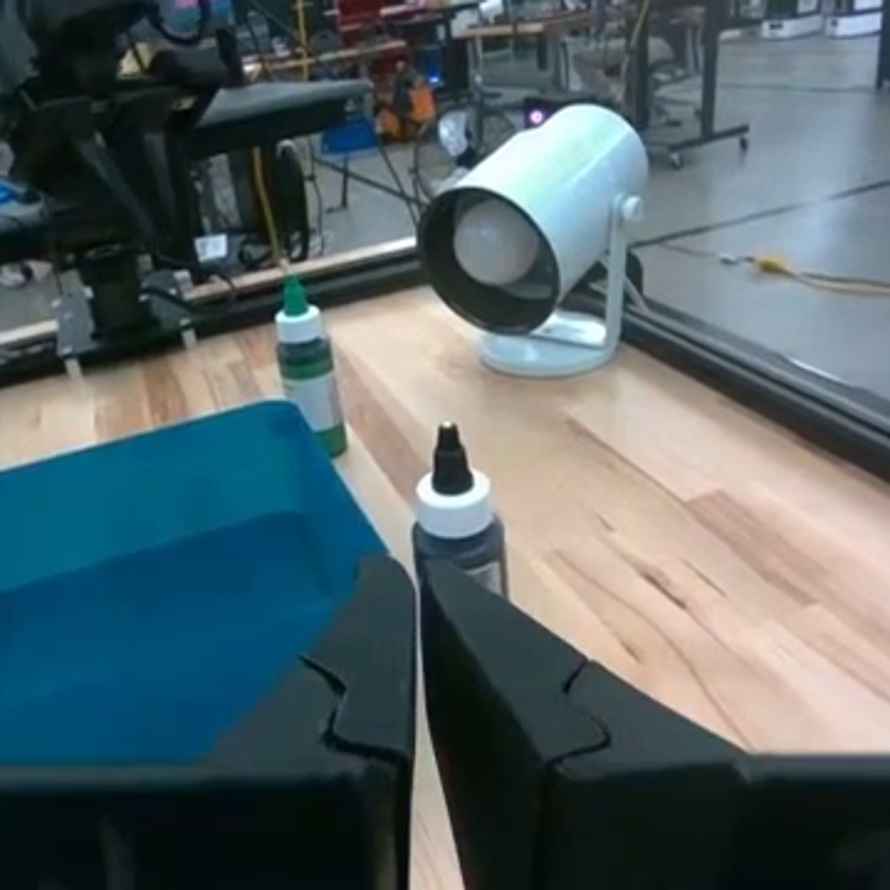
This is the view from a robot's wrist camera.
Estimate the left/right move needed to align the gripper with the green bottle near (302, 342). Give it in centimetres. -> left 3.1
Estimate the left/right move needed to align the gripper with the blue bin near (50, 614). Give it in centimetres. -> left 16.1
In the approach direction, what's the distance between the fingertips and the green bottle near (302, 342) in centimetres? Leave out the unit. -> 38.4
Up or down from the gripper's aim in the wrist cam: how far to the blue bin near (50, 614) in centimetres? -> down 17.4
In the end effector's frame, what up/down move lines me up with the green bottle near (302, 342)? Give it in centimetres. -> down 5.5
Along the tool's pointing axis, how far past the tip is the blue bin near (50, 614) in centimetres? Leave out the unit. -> 26.8
